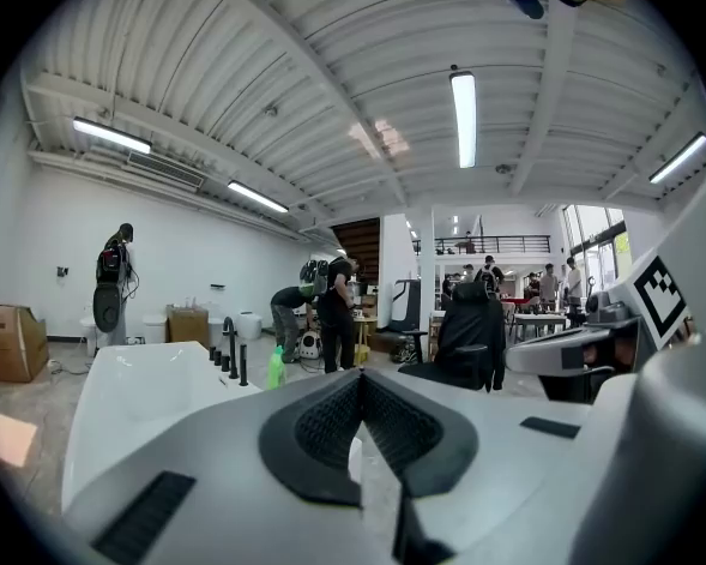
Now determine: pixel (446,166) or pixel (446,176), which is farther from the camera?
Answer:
Pixel (446,176).
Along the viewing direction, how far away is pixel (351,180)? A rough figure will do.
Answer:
2.8 m.
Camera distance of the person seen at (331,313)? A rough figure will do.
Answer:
2.0 m.
